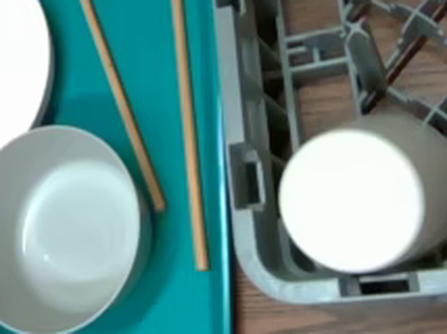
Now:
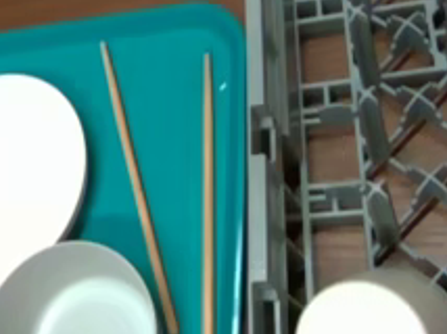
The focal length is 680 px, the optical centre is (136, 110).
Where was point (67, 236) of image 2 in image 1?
[40, 123]
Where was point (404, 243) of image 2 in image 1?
[392, 87]
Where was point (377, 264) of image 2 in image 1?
[364, 112]
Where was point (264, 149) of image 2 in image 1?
[231, 1]
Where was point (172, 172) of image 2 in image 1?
[142, 43]
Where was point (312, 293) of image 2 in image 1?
[296, 149]
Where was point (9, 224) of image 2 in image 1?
out of view
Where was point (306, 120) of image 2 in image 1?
out of view
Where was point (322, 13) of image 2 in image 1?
out of view
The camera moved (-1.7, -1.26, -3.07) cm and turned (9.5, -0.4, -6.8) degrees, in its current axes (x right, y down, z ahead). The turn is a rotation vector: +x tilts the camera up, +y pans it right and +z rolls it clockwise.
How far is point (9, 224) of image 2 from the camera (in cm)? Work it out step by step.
Match in image 1: out of view, so can't triangulate
Depth by eye ≈ 51.0 cm
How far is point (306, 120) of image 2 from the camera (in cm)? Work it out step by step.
Match in image 1: out of view, so can't triangulate
Depth by eye ≈ 44.0 cm
